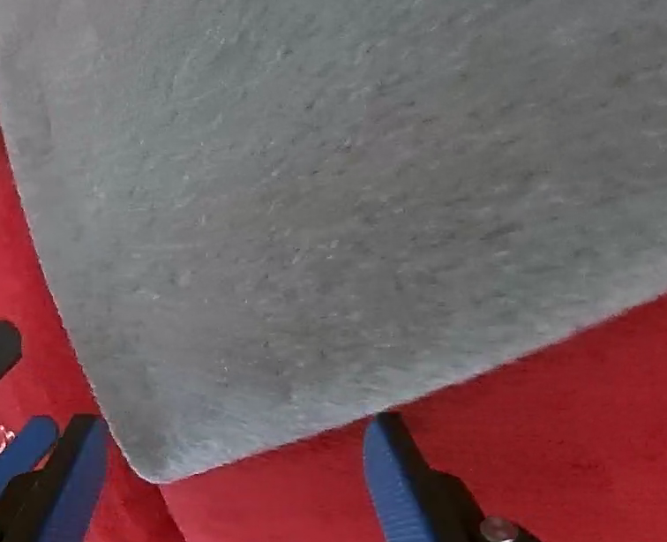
<question>Estimate depth: the point at [407, 415].</question>
<answer>It's 0.126 m away.</answer>
<question>Estimate the distance from the camera to the point at [489, 73].</question>
<answer>Its depth is about 0.087 m.</answer>
<question>From the camera's point of view, which is nearer: the point at [498, 302] or the point at [5, 438]?</question>
<answer>The nearer one is the point at [498, 302].</answer>
<question>What's the range from the camera to the point at [562, 491]?</question>
<answer>Depth: 0.104 m.</answer>
